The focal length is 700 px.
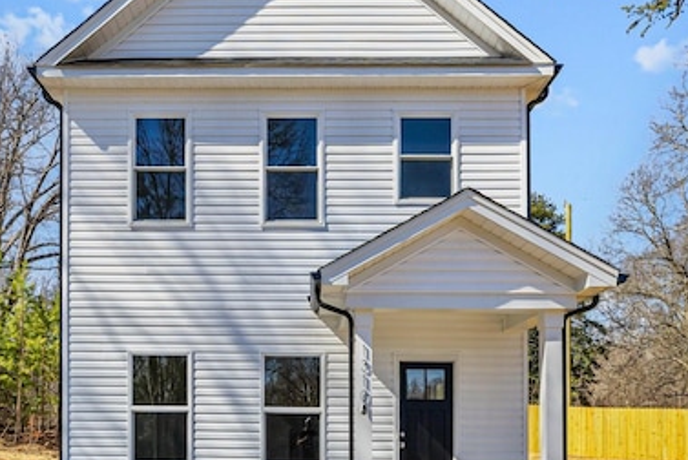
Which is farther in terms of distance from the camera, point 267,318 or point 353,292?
point 267,318

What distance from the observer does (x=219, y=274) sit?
9607 millimetres

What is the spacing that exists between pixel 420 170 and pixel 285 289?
2.52 metres

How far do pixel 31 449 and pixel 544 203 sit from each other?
19.5 meters

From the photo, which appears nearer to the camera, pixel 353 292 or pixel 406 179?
pixel 353 292

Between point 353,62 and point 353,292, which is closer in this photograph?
point 353,292

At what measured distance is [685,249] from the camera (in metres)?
28.2

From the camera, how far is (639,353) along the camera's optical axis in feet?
99.0

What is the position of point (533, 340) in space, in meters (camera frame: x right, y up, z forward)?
(7.04, -4.11, 26.45)

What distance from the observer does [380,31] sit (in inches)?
398

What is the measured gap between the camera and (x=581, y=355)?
28.1 meters

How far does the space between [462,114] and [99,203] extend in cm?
527

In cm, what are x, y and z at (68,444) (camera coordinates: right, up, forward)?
(-377, -293, 935)

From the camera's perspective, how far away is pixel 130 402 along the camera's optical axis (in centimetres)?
944

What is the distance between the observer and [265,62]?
9.62m

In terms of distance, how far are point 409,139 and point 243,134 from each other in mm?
2355

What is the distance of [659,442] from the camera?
2017 cm

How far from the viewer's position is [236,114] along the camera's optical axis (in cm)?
985

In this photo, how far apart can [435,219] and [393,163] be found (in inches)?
78.0

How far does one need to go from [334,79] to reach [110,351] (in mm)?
4877

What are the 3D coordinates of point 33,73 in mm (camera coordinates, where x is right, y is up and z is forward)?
(-4289, 2159, 9394)
